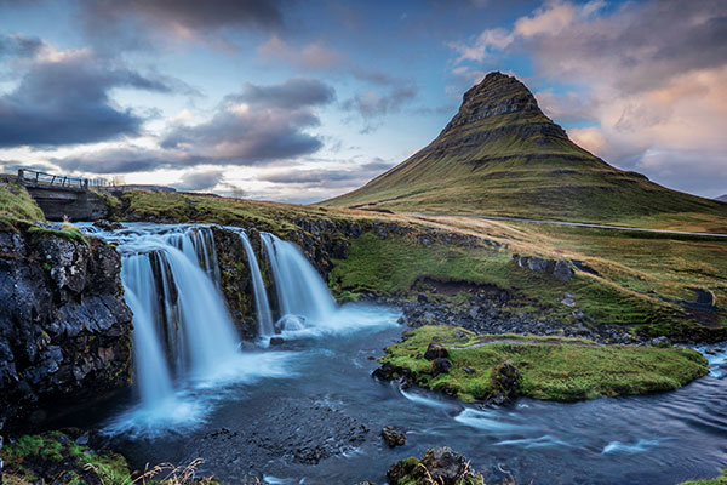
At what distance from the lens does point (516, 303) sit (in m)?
35.2

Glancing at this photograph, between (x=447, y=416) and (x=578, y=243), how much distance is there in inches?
2846

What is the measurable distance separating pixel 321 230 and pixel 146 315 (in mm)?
29403

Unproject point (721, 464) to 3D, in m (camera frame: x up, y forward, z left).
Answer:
(-8.42, 13.04, -13.56)

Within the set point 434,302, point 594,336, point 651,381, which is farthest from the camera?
point 434,302

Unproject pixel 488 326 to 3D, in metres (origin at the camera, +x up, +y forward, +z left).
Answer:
(-7.32, 29.95, -10.91)

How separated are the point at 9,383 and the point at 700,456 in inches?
1057

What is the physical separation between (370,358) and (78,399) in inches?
634

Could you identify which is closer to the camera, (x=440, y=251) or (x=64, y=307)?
(x=64, y=307)

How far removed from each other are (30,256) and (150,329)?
27.2 feet

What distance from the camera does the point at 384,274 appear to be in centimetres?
4406

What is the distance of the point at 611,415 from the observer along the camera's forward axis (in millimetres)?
16594

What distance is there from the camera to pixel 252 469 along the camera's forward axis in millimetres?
13188

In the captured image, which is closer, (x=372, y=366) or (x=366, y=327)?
(x=372, y=366)

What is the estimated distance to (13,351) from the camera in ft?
42.6

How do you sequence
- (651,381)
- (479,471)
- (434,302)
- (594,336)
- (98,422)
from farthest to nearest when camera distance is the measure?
1. (434,302)
2. (594,336)
3. (651,381)
4. (98,422)
5. (479,471)

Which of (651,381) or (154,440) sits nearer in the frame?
(154,440)

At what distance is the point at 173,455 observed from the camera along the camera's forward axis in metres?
14.1

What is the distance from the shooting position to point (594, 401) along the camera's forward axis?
17.7 metres

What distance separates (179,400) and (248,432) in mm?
5547

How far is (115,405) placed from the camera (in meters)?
17.1

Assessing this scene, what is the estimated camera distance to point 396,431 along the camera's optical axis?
15562 mm

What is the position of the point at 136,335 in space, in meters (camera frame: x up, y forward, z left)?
(-5.35, 19.89, 13.12)
